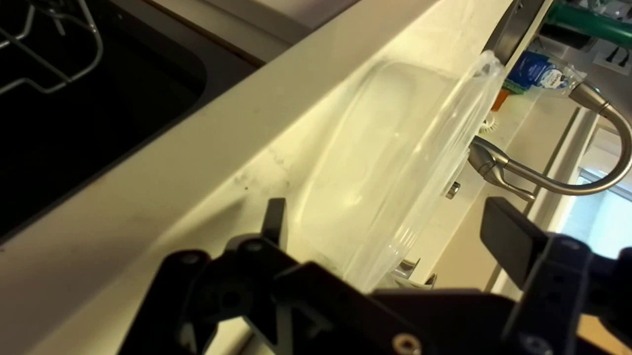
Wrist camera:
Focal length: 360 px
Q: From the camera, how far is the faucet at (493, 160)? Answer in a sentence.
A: Along the camera's viewing axis, the faucet at (493, 160) is 839 mm out.
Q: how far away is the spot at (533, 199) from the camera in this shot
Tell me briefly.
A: The depth of the spot at (533, 199) is 922 mm.
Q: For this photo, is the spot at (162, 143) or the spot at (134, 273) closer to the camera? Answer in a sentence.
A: Of the spot at (162, 143) and the spot at (134, 273), nearest the camera position is the spot at (134, 273).
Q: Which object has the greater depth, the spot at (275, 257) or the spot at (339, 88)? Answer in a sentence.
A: Of the spot at (275, 257) and the spot at (339, 88), the more distant from the viewpoint is the spot at (339, 88).
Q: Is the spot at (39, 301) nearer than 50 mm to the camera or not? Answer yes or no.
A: No.
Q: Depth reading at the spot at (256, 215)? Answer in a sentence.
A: The distance from the camera to the spot at (256, 215) is 179 mm.
